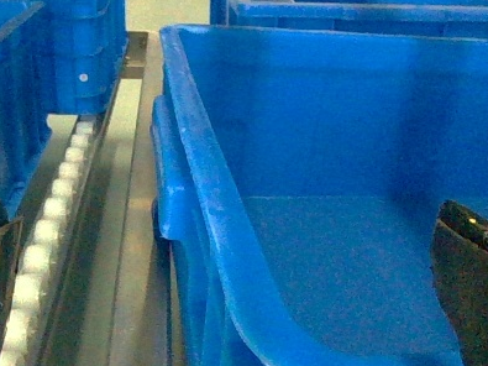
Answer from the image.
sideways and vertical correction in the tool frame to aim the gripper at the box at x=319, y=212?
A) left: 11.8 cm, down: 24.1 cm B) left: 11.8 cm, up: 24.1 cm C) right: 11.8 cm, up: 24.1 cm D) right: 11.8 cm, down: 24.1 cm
D)
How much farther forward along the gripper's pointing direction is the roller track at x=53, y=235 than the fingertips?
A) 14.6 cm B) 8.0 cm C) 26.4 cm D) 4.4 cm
C)
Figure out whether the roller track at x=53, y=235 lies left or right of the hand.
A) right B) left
B)
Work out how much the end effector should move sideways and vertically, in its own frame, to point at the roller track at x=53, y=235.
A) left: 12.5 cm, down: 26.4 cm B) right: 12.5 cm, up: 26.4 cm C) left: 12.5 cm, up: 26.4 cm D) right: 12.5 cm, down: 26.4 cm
A)
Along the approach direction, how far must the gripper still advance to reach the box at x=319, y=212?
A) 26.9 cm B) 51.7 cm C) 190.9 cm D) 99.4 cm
A)
